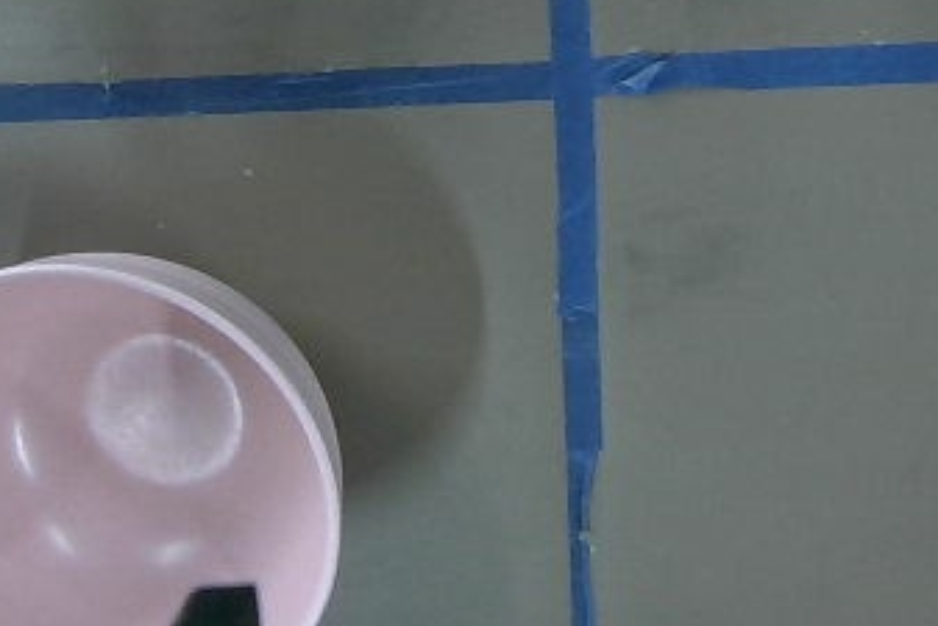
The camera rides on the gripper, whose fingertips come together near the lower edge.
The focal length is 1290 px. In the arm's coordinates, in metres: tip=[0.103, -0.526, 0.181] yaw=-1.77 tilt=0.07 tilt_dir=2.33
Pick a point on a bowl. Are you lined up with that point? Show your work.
Bowl: at (84, 438)
Where the gripper would land: (628, 267)
Gap right in the picture: about -0.148 m
Gap up in the picture: about -0.047 m
Picture right, in the arm's axes = (cos(yaw), sin(yaw)) = (cos(-1.77), sin(-1.77)) = (-0.198, -0.980)
Picture up, in the arm's axes = (-sin(yaw), cos(yaw)) = (0.980, -0.198)
Move = gap right * picture right + gap up * picture up = -0.148 * (-0.198, -0.980) + (-0.047) * (0.980, -0.198) = (-0.017, 0.154) m
Goal = tip + move = (0.103, -0.526) + (-0.017, 0.154) = (0.086, -0.372) m
Length of the move = sqrt((-0.017)^2 + 0.154^2) = 0.155 m
Lined up (within 0.02 m)? 0.155 >= 0.02, so no
